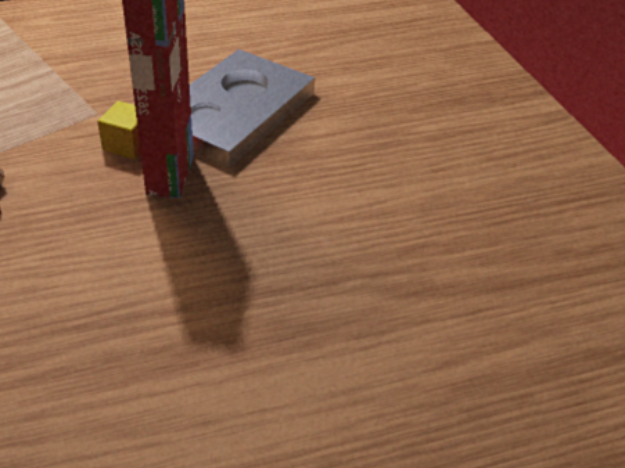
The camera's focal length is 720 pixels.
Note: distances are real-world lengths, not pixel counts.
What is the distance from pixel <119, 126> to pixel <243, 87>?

0.159 m

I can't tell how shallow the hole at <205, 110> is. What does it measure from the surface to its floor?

0.005 m

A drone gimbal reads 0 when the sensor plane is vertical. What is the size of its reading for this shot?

45 degrees

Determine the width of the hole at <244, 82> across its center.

0.049 m

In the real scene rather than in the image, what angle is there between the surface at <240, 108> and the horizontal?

0 degrees

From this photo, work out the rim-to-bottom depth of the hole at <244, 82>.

0.014 m

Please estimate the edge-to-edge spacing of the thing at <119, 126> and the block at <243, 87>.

0.006 m

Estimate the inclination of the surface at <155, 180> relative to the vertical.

0 degrees

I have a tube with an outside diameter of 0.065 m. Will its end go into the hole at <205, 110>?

nope

